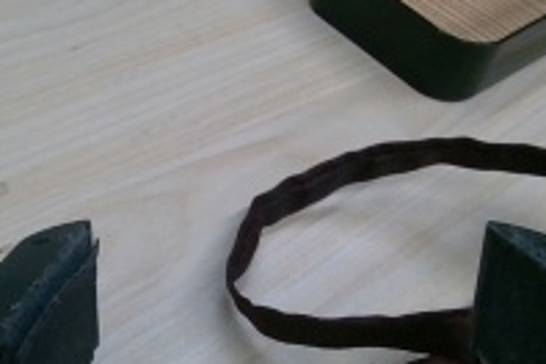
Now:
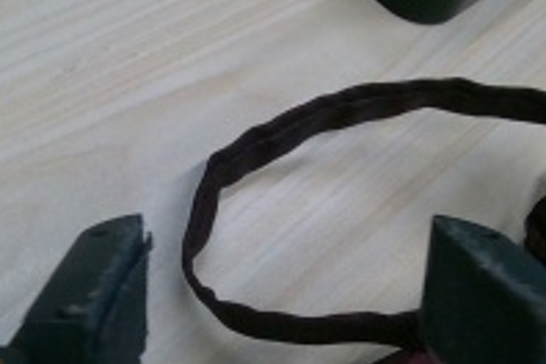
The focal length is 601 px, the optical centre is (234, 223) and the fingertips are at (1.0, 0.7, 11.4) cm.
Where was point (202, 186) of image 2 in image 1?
[246, 221]
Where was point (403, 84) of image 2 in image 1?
[417, 142]
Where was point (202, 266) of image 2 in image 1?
[245, 287]
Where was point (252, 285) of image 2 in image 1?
[287, 303]
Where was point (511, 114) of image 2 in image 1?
[511, 167]
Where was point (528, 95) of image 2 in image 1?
[524, 150]
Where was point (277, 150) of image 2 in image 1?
[311, 196]
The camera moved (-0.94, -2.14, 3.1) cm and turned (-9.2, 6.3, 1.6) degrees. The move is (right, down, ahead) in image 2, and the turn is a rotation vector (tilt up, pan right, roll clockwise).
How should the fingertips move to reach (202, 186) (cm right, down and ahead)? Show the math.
Same point in image 1: (246, 221)
Lens distortion: small
With the camera's turn undone = (246, 221) rotated by (9.2, -6.3, -1.6) degrees = (178, 124)
Parallax in y = 124 - 186 = -62 px
Pixels from centre = 124 - 223 = -99 px
Depth = (focal length * move down - pixels from centre * move ahead) / parallax = (601 * (-2.14) - (-99) * 3.1) / (-62) = (-1286.14 - (-306.9)) / (-62) = -979.24 / (-62) = 15.8 cm
Right of the camera = (x - centre x) * depth / focal length = (202 - 234) * 15.8 / 601 = -0.8 cm
Down from the camera = (y - centre y) * depth / focal length = (186 - 223) * 15.8 / 601 = -1.0 cm
Offset = (right, down, depth) - fingertips = (-0.8, -1.0, 15.8) - (1.0, 0.7, 11.4) = (-1.8, -1.7, 4.4) cm
Is that point where the fingertips would close? no
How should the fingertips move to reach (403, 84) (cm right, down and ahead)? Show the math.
Same point in image 1: (417, 142)
Lens distortion: small
With the camera's turn undone = (417, 142) rotated by (9.2, -6.3, -1.6) degrees = (348, 40)
Parallax in x = 348 - 403 = -55 px
Pixels from centre = 348 - 234 = 114 px
Depth = (focal length * move right - pixels from centre * move ahead) / parallax = (601 * (-0.94) - 114 * 3.1) / (-55) = (-564.94 - 353.4) / (-55) = -918.34 / (-55) = 16.7 cm
Right of the camera = (x - centre x) * depth / focal length = (403 - 234) * 16.7 / 601 = 4.7 cm
Down from the camera = (y - centre y) * depth / focal length = (84 - 223) * 16.7 / 601 = -3.9 cm
Offset = (right, down, depth) - fingertips = (4.7, -3.9, 16.7) - (1.0, 0.7, 11.4) = (3.7, -4.6, 5.3) cm
Is that point where the fingertips would close? no
